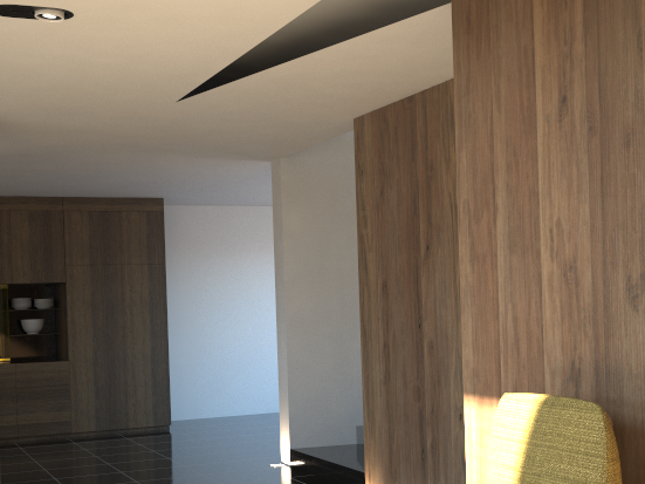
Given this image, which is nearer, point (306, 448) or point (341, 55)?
point (341, 55)

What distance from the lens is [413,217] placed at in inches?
255

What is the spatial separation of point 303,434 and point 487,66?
215 inches

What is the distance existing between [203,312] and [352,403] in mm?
4406

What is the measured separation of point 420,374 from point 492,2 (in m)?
2.84

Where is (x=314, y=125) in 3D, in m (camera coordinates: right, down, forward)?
(-0.06, -0.83, 7.52)

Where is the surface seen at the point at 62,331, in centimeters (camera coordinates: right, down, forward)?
(-298, 103, 1194)

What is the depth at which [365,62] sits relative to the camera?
220 inches

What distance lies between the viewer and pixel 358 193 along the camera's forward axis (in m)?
7.20

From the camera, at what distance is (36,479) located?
8761 millimetres

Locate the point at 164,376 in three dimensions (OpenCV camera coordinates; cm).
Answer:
(-183, 156, 1202)

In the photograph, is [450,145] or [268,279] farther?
[268,279]

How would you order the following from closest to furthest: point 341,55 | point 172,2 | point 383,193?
point 172,2, point 341,55, point 383,193

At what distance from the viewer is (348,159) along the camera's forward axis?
9305mm

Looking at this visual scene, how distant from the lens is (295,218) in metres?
9.15

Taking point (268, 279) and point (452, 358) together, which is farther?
point (268, 279)

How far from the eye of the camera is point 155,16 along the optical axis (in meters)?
4.59

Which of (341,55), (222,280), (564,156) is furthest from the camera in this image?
(222,280)

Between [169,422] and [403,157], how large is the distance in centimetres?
644

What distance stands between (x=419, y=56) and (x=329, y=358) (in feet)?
13.8

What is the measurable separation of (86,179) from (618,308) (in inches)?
299

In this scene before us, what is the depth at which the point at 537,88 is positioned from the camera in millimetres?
3878

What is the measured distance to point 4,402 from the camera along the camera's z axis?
11304 mm
